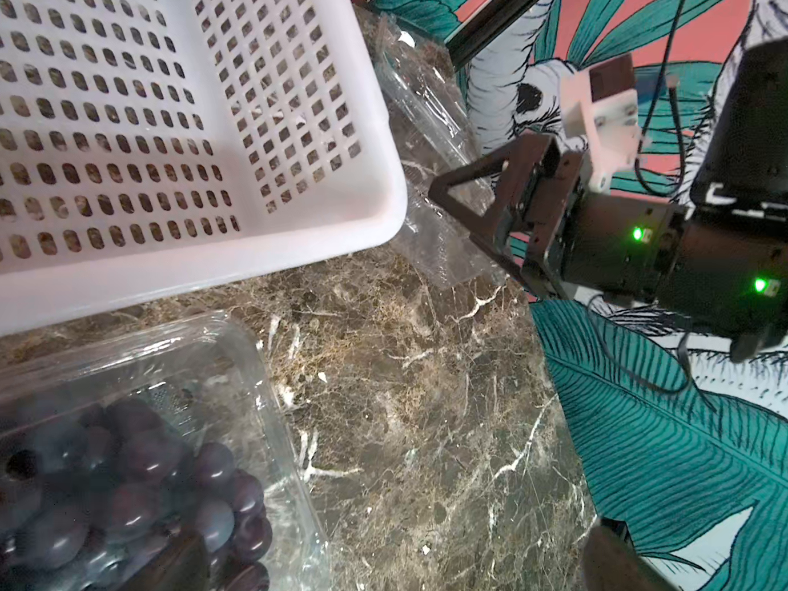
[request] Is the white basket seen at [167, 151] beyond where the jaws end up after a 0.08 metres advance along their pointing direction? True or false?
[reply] True.
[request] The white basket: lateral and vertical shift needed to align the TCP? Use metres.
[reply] Left 0.132 metres, up 0.074 metres.
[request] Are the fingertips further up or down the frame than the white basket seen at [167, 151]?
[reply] Down.
